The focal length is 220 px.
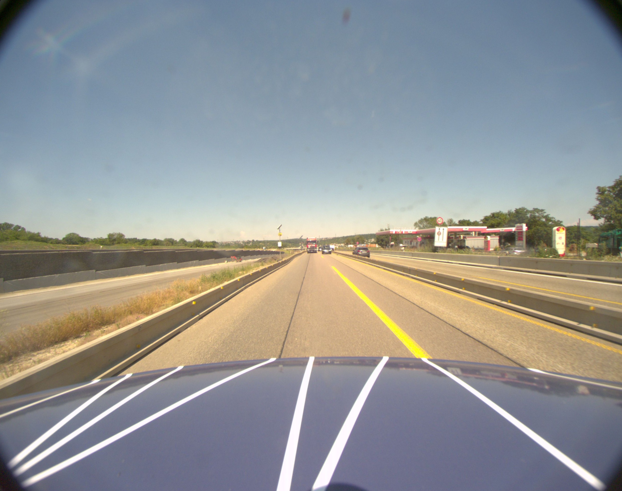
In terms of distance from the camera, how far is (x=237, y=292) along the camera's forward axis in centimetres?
747

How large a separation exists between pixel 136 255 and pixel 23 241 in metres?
61.6

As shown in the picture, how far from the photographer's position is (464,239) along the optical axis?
158ft

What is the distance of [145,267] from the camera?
44.3 meters

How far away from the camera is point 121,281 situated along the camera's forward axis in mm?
30631

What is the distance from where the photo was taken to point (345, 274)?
12132 mm

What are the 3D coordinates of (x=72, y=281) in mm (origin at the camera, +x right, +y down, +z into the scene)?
(-34126, 4790, 31077)

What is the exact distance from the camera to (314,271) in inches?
566

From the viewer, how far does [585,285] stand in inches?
337

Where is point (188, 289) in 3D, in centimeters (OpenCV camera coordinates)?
(-644, 218, 1140)

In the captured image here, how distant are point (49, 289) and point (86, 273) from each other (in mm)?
8496

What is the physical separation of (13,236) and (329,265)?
414 ft

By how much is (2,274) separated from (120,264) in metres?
14.6

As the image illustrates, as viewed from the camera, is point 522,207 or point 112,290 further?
point 522,207

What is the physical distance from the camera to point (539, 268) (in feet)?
36.6

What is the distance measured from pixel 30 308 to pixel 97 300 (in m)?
3.56

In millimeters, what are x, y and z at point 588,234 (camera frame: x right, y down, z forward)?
(63752, -3016, 50374)

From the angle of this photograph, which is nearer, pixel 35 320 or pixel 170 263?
pixel 35 320

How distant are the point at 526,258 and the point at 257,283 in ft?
47.7

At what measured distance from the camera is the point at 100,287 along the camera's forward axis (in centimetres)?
2547

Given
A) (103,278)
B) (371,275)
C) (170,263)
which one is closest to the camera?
(371,275)

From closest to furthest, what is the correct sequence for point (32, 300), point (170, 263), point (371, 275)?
point (371, 275) → point (32, 300) → point (170, 263)

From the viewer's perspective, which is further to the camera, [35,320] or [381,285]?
[35,320]
